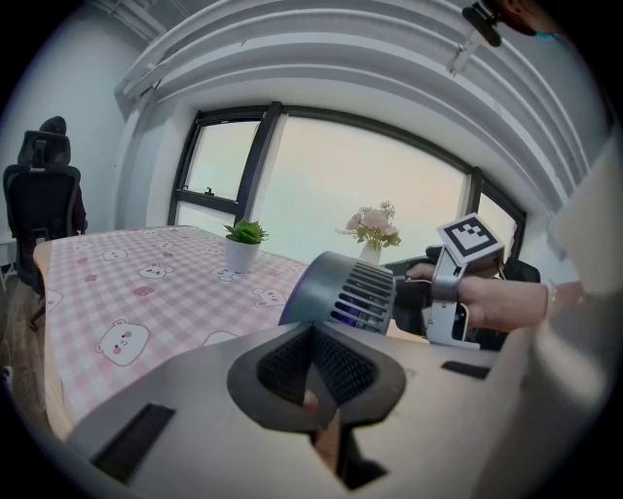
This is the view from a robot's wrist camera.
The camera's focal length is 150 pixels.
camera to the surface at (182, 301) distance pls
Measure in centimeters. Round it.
22
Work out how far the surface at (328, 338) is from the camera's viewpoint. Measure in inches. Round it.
3
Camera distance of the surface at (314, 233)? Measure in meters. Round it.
1.05
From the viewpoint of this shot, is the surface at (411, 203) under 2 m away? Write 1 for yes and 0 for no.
1
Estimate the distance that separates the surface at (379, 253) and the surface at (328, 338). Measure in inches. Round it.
17
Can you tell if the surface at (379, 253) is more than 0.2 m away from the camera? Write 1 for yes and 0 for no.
1
